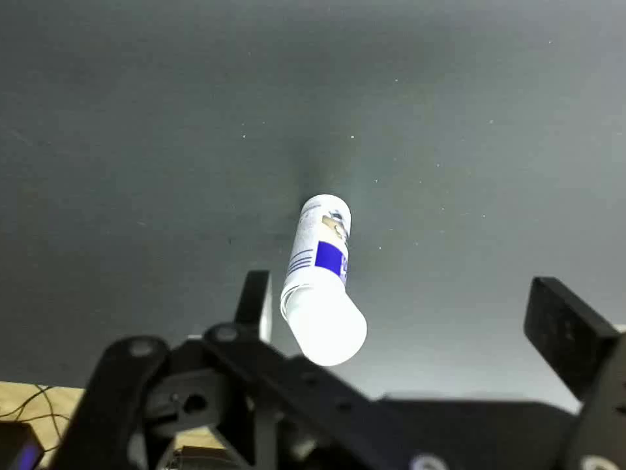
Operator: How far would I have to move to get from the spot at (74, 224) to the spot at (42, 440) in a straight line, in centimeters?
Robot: Around 232.9 cm, point to point.
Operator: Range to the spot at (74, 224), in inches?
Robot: Maybe 25.1 in.
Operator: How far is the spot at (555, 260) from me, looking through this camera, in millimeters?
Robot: Depth: 594 mm.
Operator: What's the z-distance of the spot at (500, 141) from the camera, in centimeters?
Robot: Roughly 51.5 cm from the viewpoint.
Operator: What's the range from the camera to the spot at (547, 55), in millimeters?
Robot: 463 mm.
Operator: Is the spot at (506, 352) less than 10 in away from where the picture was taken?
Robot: no
